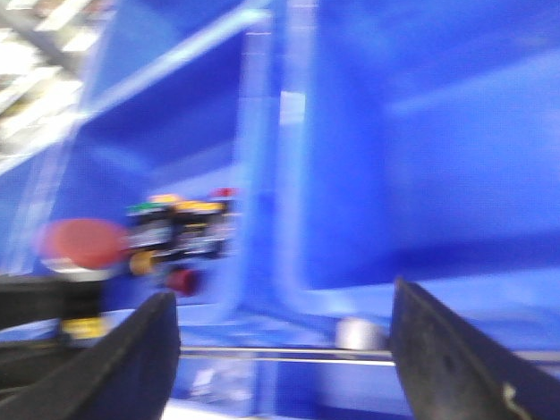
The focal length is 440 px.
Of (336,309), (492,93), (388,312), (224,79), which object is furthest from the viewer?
(224,79)

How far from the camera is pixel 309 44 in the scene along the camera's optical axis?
0.386 meters

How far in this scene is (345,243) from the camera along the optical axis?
0.354 m

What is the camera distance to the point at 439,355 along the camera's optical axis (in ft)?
0.289

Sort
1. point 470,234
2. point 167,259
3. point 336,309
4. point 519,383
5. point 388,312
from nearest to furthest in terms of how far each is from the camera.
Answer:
point 519,383 < point 388,312 < point 336,309 < point 470,234 < point 167,259

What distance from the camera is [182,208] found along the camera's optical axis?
0.658m

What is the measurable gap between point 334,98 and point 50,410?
354 millimetres

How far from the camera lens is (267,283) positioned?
36.0 cm

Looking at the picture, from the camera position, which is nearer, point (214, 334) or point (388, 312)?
point (388, 312)

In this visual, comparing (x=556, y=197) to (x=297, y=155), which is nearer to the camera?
(x=297, y=155)

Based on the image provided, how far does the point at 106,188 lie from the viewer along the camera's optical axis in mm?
717

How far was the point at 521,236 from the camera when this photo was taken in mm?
383

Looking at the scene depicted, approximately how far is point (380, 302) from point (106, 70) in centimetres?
68.1

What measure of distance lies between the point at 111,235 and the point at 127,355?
159mm

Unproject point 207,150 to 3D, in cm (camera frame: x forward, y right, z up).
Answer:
(71.4, -11.9, 9.7)

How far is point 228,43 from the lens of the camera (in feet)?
1.654

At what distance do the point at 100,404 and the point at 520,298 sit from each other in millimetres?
202

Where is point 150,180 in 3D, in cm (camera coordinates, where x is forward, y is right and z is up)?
(78.4, -23.1, 5.4)

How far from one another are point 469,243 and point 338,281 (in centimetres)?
14.7

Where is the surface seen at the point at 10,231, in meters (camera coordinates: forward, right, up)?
(0.995, -0.607, -0.047)

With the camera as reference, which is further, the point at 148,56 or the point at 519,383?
the point at 148,56

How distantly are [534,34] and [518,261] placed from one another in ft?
0.747

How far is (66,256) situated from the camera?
21.8 centimetres
